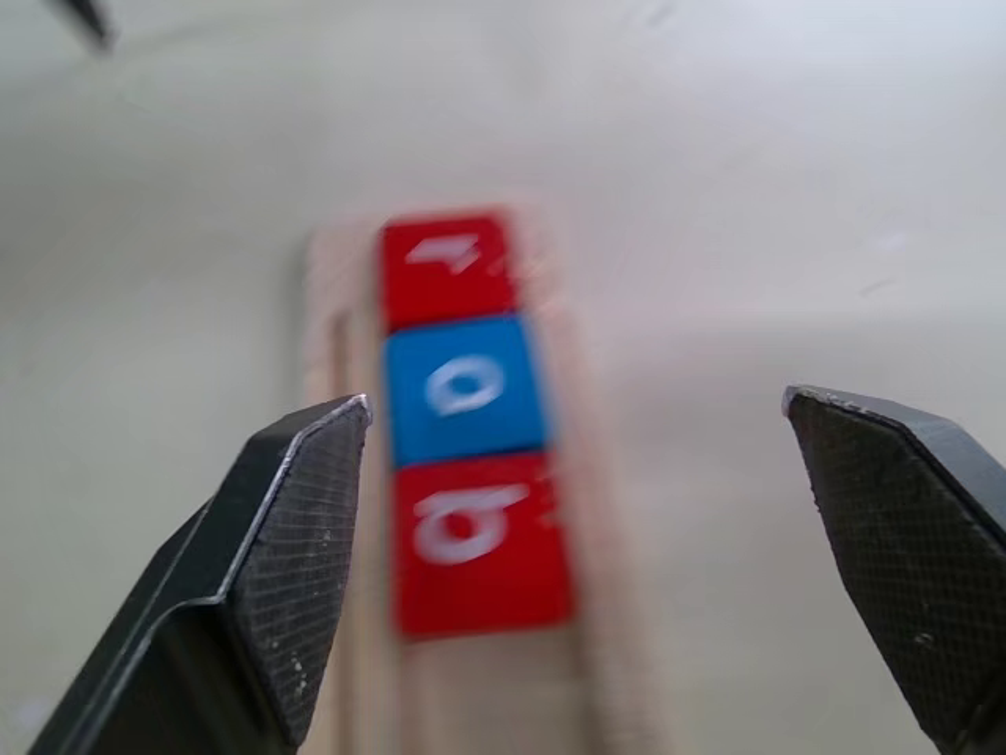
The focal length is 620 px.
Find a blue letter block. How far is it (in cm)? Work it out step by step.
Position in the image: (462, 386)
Edge pixels: (391, 398), (534, 380)
Span in pixels = sqrt((534 - 391)^2 + (398 - 380)^2) = 144 px
Real span ≈ 3.1 cm
Depth = focal length * real span / span in pixels = 620 * 3.1 / 144 = 13.3 cm
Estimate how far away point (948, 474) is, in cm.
6.6
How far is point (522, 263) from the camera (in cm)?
16.2
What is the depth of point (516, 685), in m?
0.112
